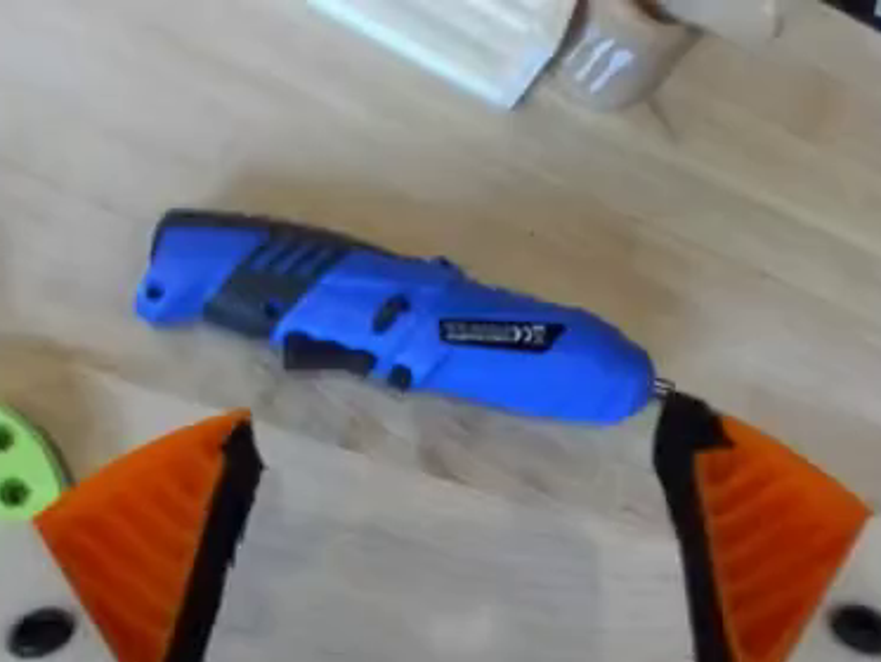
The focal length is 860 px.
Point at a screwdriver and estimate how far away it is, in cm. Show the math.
Pixel: (364, 310)
Edge pixels: (392, 385), (423, 259)
Size in pixels = sqrt((423 - 392)**2 + (385 - 259)**2) = 130 px
Actual size ~ 4.9 cm
Distance = focal length * actual size / size in pixels = 860 * 4.9 / 130 = 32.4 cm
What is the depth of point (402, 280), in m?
0.321
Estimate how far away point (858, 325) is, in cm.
43.2
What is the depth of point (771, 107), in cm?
44.0
